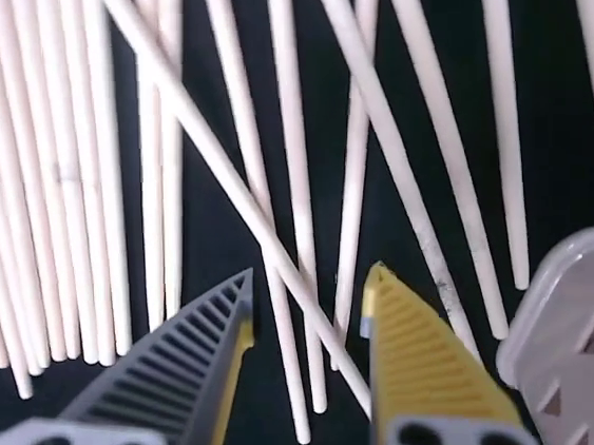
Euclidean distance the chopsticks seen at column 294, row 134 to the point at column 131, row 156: 47 mm
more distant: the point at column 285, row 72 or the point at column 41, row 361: The point at column 41, row 361
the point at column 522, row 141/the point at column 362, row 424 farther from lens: The point at column 362, row 424
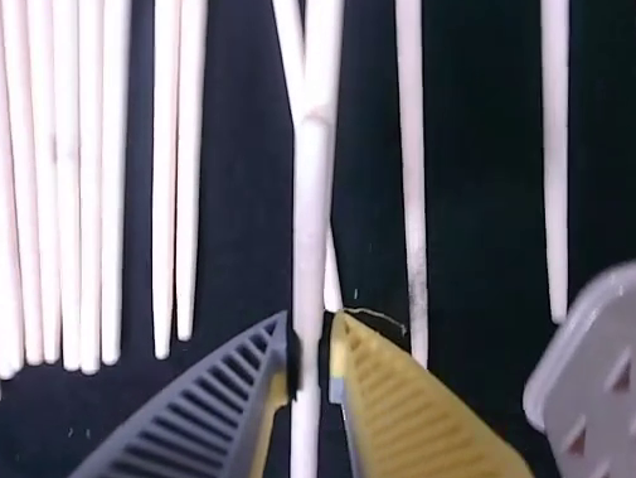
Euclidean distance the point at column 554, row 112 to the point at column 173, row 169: 96 mm
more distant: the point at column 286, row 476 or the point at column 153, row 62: The point at column 286, row 476
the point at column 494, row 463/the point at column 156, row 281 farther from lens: The point at column 156, row 281
